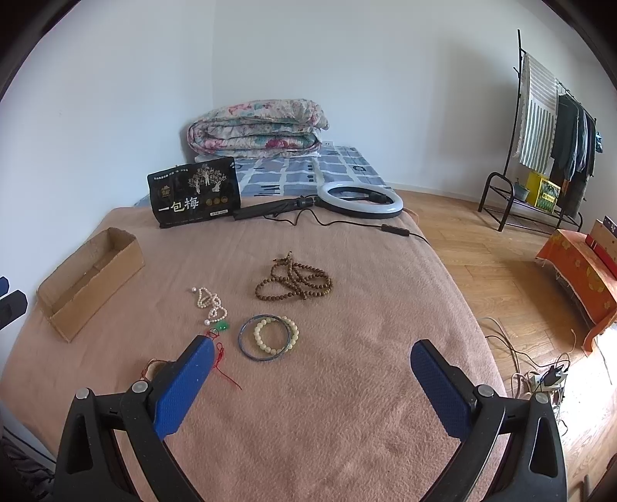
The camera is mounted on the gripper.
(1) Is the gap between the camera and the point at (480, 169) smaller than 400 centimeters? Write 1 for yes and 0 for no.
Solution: 1
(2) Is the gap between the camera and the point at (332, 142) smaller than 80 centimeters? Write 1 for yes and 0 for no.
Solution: 0
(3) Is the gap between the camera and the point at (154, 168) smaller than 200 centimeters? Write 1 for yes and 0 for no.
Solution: 1
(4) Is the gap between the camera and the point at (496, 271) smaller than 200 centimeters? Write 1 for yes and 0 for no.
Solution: 1
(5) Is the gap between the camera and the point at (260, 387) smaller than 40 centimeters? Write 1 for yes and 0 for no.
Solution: 1
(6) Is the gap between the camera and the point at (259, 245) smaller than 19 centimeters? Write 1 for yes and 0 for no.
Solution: 0
